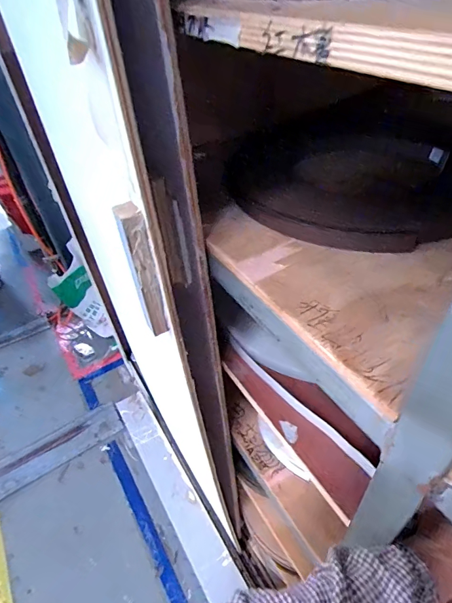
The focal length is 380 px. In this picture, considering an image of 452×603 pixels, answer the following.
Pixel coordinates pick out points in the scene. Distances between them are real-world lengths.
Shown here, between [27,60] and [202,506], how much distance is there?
119.2 centimetres

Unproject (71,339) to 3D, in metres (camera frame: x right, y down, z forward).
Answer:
(-0.813, 0.201, 2.000)

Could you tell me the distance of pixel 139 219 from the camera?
0.344 m

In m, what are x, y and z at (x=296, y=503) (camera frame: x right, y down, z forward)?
(0.121, 0.348, 0.654)

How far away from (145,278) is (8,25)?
60.2 centimetres

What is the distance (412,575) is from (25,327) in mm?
2056

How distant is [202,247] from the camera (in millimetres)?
440

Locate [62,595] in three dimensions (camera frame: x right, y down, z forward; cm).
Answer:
(-52.1, 93.7, 119.4)

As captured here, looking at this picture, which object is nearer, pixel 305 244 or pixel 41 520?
pixel 305 244

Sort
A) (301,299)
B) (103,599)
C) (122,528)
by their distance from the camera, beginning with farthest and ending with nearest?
(122,528) → (103,599) → (301,299)

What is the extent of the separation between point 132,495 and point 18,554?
397 mm

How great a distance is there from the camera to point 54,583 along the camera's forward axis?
1218mm

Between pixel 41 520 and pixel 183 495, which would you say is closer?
pixel 183 495

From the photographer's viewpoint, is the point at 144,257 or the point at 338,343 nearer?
the point at 338,343

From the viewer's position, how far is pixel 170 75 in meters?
0.322

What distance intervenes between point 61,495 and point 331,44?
1.633 metres

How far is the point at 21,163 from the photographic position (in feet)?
4.700

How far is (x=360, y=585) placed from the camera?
31.1cm

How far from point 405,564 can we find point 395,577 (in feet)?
0.045

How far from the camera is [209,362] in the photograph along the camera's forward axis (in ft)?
1.859

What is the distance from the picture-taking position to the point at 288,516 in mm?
625

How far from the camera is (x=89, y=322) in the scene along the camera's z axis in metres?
1.966

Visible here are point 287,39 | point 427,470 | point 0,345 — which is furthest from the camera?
point 0,345
